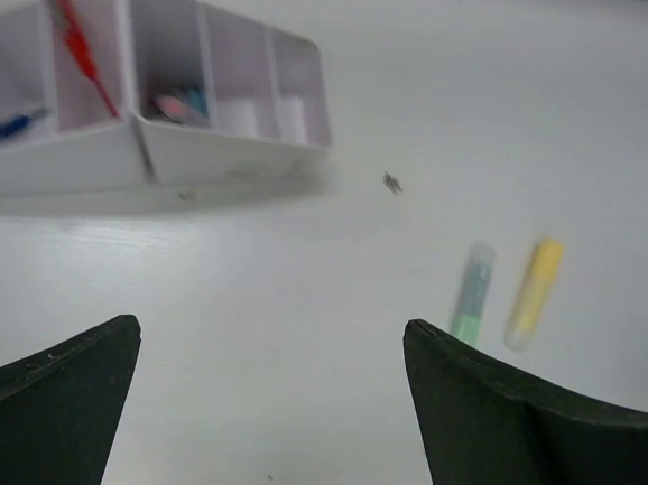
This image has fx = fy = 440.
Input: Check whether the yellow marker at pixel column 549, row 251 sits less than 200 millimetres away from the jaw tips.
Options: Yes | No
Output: No
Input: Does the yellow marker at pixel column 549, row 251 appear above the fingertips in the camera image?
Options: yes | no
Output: yes
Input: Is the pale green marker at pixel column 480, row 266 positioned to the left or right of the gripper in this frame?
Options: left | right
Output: right
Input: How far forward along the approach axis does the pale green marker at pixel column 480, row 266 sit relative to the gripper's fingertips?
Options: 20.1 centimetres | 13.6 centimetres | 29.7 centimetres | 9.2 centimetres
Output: 20.1 centimetres
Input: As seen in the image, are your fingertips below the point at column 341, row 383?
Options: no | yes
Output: no
